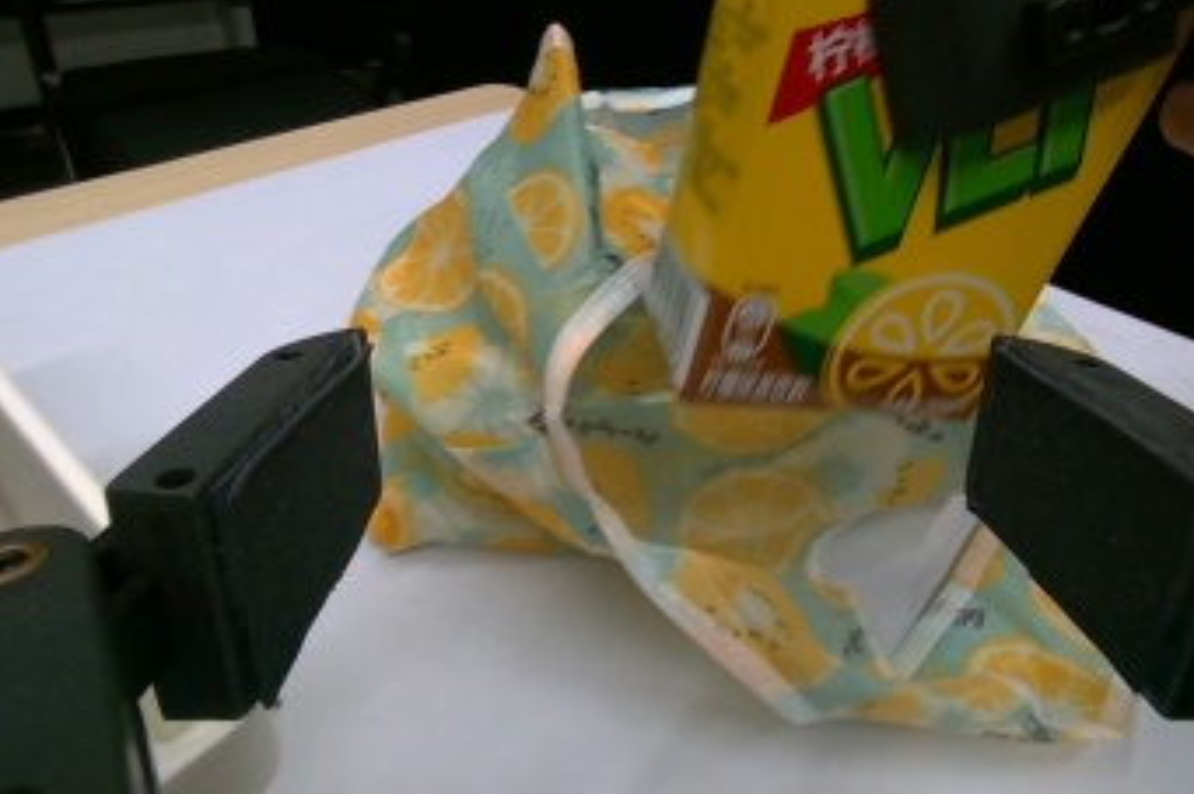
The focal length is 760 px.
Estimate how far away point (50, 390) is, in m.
0.280
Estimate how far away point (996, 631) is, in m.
0.229
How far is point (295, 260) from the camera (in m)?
0.364
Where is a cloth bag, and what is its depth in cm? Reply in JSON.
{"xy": [547, 449], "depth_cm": 18.6}
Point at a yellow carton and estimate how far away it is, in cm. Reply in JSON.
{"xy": [866, 246], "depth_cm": 12.8}
